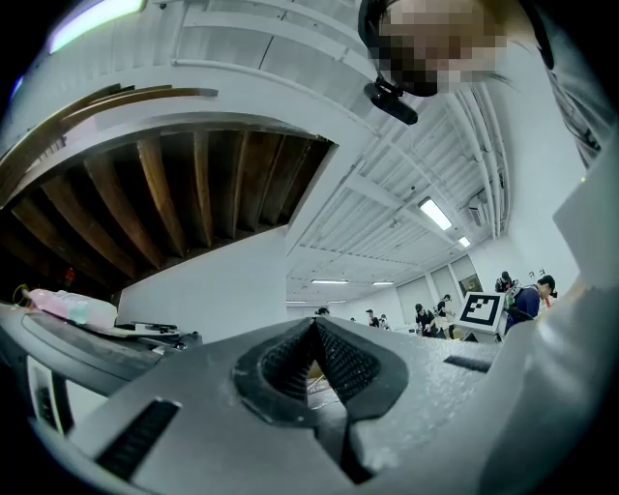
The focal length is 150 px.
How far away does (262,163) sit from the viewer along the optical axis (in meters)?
1.003

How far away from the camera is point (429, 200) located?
57.87 inches

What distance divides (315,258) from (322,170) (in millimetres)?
2247

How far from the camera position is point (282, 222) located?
6.609 feet

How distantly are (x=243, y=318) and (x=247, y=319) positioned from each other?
4.2 cm

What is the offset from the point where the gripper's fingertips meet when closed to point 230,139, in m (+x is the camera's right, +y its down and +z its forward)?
(-0.479, -0.684, 0.576)

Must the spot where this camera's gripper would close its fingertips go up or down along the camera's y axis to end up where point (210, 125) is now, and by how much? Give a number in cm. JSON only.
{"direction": "up", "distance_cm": 63.4}

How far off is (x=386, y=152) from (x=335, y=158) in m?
0.683

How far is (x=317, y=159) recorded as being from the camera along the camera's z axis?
131.1 centimetres

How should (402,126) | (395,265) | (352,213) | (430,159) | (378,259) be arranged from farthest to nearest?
(395,265) > (378,259) > (352,213) > (430,159) > (402,126)

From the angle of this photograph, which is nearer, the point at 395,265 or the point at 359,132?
the point at 359,132

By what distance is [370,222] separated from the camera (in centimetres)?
240.5

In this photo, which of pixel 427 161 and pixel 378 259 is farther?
pixel 378 259

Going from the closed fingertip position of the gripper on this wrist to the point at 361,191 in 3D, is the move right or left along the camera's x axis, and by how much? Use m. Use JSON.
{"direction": "right", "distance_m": 0.562}

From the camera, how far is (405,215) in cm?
190.4

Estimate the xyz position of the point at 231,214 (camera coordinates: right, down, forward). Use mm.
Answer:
(-717, -294, 1220)

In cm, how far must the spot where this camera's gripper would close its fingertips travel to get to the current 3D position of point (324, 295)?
584.9

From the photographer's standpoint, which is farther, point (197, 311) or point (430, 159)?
point (430, 159)

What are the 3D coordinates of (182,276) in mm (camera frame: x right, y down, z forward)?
(-1278, 306, 1168)

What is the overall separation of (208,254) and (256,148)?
117.6cm

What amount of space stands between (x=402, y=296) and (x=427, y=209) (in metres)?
5.086

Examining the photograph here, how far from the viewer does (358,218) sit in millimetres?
2297

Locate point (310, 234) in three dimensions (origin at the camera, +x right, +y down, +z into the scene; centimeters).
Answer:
(0.6, -21.2, 257.7)

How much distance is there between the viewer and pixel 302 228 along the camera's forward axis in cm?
198.6

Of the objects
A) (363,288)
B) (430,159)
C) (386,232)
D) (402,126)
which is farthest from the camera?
(363,288)

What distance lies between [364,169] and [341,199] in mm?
507

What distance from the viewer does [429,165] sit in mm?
1410
